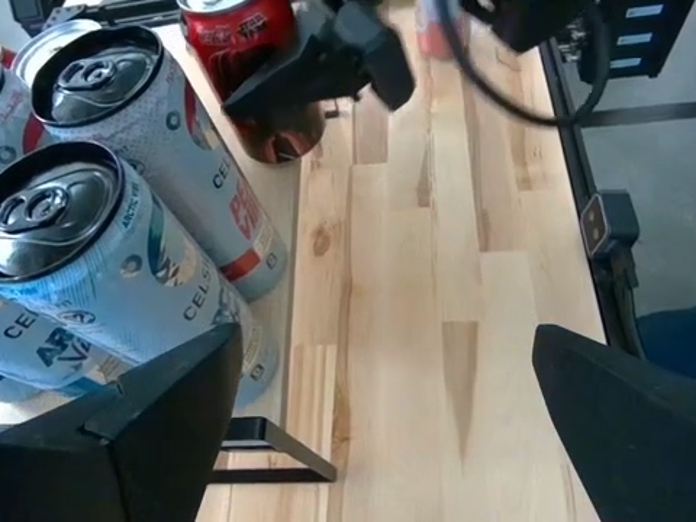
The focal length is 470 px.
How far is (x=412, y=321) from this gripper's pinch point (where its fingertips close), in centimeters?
32.1

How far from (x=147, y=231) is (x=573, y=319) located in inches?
14.30

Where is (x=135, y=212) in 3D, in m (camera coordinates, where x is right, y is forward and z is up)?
(-0.066, 0.147, 0.015)

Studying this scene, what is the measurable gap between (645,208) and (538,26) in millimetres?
1317

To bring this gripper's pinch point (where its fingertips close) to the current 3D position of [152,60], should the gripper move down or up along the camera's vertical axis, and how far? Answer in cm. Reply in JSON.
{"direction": "up", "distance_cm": 9.7}

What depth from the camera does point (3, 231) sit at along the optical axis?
144mm

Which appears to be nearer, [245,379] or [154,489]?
[154,489]

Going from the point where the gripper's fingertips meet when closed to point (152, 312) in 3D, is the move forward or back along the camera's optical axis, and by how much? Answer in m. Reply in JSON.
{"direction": "forward", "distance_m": 0.056}

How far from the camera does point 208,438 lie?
8.8 centimetres

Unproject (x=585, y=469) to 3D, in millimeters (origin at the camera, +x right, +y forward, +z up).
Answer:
(45, 87, -39)

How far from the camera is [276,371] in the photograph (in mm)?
268

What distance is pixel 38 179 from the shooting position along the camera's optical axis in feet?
0.51

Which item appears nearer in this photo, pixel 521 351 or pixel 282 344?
pixel 282 344

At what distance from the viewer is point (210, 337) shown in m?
0.10

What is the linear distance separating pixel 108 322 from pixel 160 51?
10.2cm

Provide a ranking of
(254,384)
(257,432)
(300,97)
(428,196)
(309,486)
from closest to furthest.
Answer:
(257,432) < (254,384) < (300,97) < (309,486) < (428,196)

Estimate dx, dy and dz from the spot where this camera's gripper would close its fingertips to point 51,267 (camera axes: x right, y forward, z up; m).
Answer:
(-0.095, 0.024, 0.018)

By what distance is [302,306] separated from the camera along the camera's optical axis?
452 mm

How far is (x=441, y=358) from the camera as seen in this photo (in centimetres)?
40.3

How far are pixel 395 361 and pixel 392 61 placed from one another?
258 millimetres

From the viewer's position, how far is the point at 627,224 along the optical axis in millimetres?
377

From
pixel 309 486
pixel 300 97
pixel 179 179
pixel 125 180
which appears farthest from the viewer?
pixel 309 486

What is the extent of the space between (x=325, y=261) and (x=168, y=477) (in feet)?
1.31

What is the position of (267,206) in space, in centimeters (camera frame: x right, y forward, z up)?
(-5.7, 33.2, 3.8)

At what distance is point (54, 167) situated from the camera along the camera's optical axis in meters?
0.16

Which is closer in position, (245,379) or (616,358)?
(616,358)

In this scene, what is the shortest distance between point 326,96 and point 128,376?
9.22 inches
